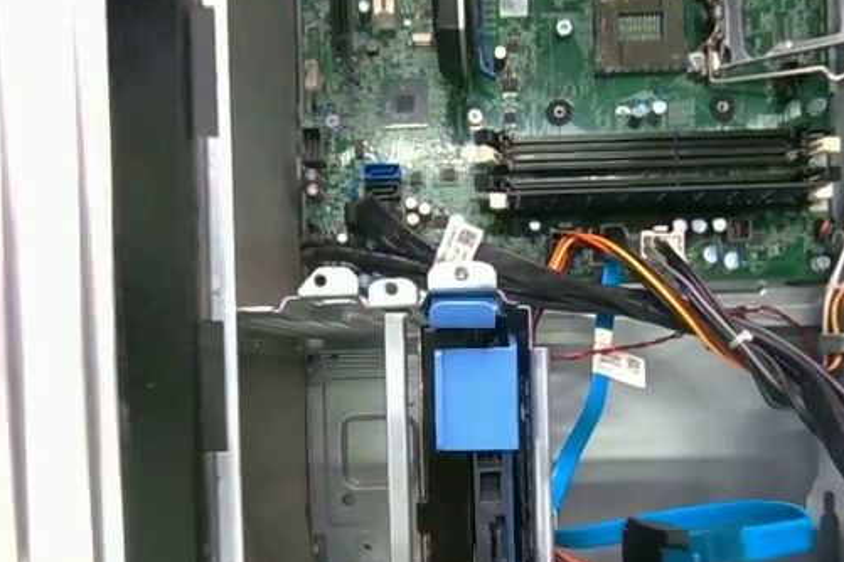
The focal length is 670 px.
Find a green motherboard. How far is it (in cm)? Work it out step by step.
Position in the image: (580, 47)
Edges: (304, 122), (829, 122)
Apparent size = 829 - 304 = 525 px
True size: about 24.4 cm
Depth = focal length * true size / apparent size = 670 * 24.4 / 525 = 31.1 cm
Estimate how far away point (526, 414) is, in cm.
18.1
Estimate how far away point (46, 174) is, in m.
0.336
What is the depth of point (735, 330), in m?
0.251
